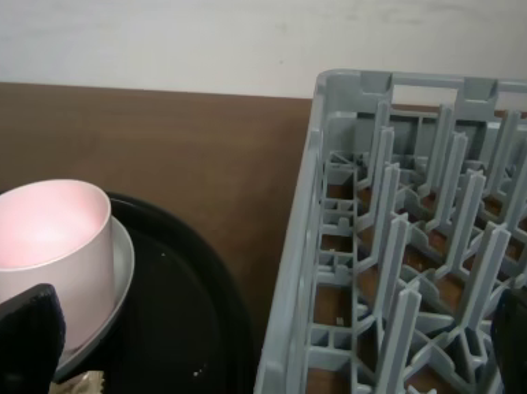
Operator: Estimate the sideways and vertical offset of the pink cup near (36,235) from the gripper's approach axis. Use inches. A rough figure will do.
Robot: 6 to the left, 4 down
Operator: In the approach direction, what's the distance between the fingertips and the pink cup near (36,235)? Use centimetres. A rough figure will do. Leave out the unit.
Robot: 15
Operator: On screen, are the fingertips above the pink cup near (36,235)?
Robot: no
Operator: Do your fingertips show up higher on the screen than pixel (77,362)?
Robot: yes
